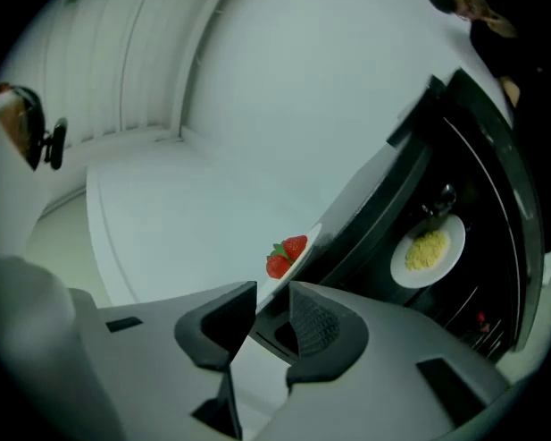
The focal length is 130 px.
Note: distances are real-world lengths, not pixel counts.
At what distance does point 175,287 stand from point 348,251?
630 mm

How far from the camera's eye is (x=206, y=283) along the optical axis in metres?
0.513

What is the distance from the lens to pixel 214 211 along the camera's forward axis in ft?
2.530

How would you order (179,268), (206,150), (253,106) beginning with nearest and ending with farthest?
(179,268), (253,106), (206,150)

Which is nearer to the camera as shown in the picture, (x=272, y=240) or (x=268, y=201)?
(x=272, y=240)

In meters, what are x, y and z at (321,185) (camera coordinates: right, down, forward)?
(0.285, -0.213, 0.782)

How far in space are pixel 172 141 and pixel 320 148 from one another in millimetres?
1447

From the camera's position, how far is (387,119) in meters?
0.437

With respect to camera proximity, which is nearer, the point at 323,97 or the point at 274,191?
the point at 323,97

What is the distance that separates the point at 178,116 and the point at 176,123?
0.257 ft

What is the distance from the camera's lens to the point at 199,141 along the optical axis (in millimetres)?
1060

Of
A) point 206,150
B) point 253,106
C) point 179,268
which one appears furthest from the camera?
point 206,150

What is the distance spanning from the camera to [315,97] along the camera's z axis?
0.548m

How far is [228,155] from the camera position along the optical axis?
0.994 m

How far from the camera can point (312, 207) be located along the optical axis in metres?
0.886

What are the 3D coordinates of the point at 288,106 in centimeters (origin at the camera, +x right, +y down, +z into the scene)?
(7.7, -66.5, 63.4)

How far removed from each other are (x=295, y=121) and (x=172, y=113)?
1244 millimetres

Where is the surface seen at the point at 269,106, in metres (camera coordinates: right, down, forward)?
(-0.040, -0.709, 0.685)

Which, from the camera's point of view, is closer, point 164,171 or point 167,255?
point 167,255

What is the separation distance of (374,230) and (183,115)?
1809mm

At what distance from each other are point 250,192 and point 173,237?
2.032 feet

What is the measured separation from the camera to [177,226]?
61.2 centimetres

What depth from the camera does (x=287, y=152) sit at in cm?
78.8
